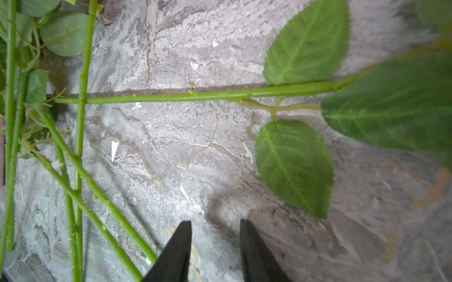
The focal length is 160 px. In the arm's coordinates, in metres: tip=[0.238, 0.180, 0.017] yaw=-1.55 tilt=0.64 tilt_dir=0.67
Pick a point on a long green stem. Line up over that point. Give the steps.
Long green stem: at (79, 238)
Where the gripper would land: (224, 221)
Offset right in the picture ≈ -0.150 m
Offset up in the picture ≈ -0.040 m
Picture right, in the arm's axes = (cos(yaw), sin(yaw)) = (cos(-1.55), sin(-1.55)) = (0.021, -1.000)
Picture up, in the arm's axes = (-sin(yaw), cos(yaw)) = (1.000, 0.021)
Move = offset right × picture right + offset up × picture up = -0.150 × (0.021, -1.000) + (-0.040) × (1.000, 0.021) = (-0.043, 0.149) m
Goal = tip + move = (0.238, 0.180) + (-0.043, 0.149) = (0.195, 0.329) m
Distance to move = √((-0.043)² + 0.149²) = 0.155 m
Lined up before moving (within 0.02 m)? 0.155 ≥ 0.02, so no
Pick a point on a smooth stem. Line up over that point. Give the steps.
Smooth stem: at (47, 120)
Where the gripper would land: (224, 221)
Offset right in the picture ≈ -0.185 m
Offset up in the picture ≈ 0.070 m
Picture right, in the arm's axes = (cos(yaw), sin(yaw)) = (cos(-1.55), sin(-1.55)) = (0.021, -1.000)
Picture up, in the arm's axes = (-sin(yaw), cos(yaw)) = (1.000, 0.021)
Move = offset right × picture right + offset up × picture up = -0.185 × (0.021, -1.000) + 0.070 × (1.000, 0.021) = (0.066, 0.186) m
Goal = tip + move = (0.238, 0.180) + (0.066, 0.186) = (0.304, 0.366) m
Distance to move = √(0.066² + 0.186²) = 0.197 m
Lined up before moving (within 0.02 m)? 0.197 ≥ 0.02, so no
